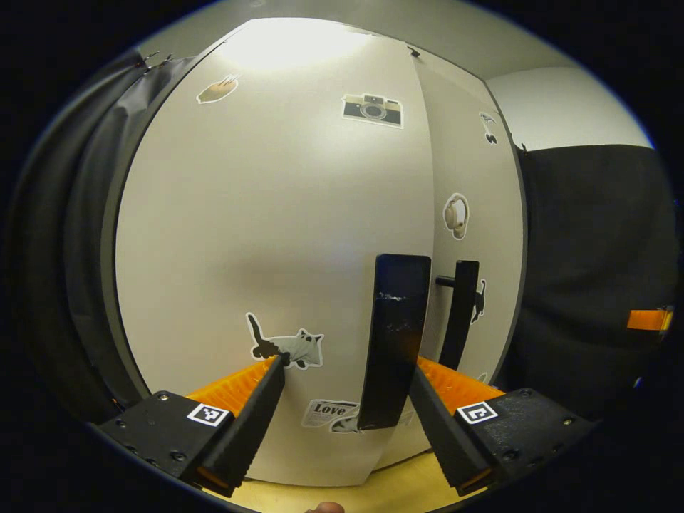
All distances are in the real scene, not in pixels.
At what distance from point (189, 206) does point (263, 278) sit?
0.069 metres

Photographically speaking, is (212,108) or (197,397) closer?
(197,397)

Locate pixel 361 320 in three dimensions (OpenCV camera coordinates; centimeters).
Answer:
(1.2, 4.5, 13.6)

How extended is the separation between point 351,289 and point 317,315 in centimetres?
2.7

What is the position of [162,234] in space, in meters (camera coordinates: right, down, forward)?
(-0.112, -0.016, 0.109)

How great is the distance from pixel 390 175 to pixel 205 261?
129 millimetres

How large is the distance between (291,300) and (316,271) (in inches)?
0.94

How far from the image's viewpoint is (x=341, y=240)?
13.2 cm

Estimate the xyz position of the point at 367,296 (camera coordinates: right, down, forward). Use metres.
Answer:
(0.015, 0.027, 0.136)

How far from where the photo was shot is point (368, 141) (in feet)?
0.439

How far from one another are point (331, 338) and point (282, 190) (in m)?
0.105

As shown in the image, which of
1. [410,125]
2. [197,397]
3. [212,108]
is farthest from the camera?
[410,125]

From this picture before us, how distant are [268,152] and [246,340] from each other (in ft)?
0.429

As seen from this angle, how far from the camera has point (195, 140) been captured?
109 millimetres

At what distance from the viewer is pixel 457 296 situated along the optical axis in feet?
0.468

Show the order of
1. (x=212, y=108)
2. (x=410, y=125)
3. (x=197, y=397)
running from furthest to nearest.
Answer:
(x=410, y=125), (x=212, y=108), (x=197, y=397)

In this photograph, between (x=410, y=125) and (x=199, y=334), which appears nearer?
(x=199, y=334)

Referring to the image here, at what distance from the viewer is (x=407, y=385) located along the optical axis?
0.120 m

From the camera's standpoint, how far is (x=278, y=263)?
0.125 metres

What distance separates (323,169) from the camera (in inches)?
5.04

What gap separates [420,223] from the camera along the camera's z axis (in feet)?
0.469

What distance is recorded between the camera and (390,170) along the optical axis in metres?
0.138
